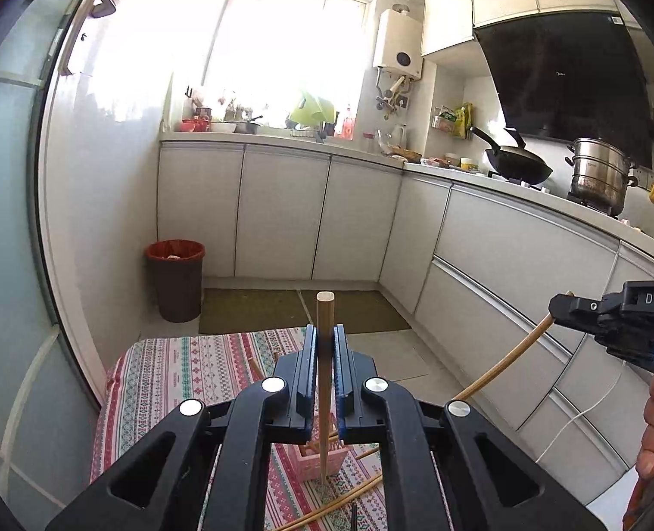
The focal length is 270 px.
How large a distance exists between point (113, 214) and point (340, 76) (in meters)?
1.68

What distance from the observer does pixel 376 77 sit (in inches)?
59.37

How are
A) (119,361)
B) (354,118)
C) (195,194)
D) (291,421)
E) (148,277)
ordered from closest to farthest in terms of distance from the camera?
1. (291,421)
2. (119,361)
3. (148,277)
4. (195,194)
5. (354,118)

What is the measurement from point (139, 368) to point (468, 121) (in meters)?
1.98

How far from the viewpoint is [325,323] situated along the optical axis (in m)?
0.12

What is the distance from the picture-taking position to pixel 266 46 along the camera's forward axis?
132.6 cm

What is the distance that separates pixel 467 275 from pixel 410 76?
4.931 ft

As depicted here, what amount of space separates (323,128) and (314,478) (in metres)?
1.73

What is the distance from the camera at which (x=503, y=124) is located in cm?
115.0

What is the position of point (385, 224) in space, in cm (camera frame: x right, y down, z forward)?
(31.6, -22.3, 139.8)

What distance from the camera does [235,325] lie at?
1.07 metres

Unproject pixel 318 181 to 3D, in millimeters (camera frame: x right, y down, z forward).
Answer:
(-39, -393, 1209)

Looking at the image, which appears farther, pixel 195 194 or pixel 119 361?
pixel 195 194

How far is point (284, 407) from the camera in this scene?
0.08 metres

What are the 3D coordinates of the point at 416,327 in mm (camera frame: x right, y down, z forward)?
(443, 303, 1235)

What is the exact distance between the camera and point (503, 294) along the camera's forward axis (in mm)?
729

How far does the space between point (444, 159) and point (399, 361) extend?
1.32 meters

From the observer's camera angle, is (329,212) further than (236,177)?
Yes

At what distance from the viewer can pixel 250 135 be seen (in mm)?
1021

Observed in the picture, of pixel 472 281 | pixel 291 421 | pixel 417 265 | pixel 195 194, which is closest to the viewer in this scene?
pixel 291 421

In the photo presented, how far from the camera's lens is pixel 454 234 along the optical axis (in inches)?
38.07

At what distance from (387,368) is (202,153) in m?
1.19

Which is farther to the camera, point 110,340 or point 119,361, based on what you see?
point 110,340
